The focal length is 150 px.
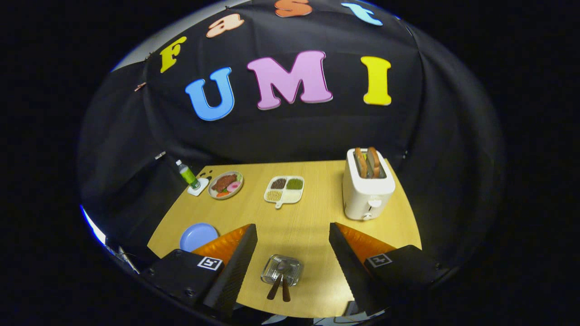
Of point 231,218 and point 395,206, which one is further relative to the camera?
point 231,218

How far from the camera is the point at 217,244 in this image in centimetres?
9.1

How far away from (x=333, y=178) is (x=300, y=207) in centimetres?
20.0

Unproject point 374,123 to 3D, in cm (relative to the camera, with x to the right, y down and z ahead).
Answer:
(38.6, -25.0, 61.3)

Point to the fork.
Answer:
[275,287]

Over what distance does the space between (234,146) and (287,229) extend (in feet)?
2.038

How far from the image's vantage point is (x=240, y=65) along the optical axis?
474 mm

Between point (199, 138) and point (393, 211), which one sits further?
point (199, 138)

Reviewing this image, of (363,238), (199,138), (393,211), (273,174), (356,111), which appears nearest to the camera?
(363,238)

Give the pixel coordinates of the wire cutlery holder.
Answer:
[282, 270]

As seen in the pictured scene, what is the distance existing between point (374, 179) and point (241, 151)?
2.417ft

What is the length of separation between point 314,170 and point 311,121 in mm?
258

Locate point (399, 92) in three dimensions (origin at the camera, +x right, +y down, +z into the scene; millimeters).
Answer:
(500, -414, 474)

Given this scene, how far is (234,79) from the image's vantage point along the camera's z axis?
0.529 m

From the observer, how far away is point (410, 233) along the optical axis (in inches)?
11.30

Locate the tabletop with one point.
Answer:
[312, 213]

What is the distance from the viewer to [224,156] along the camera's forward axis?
2.910ft

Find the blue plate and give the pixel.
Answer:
(197,235)

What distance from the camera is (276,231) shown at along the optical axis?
0.438 meters

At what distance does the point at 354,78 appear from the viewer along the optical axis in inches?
18.85

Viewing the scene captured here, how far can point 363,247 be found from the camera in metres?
0.087
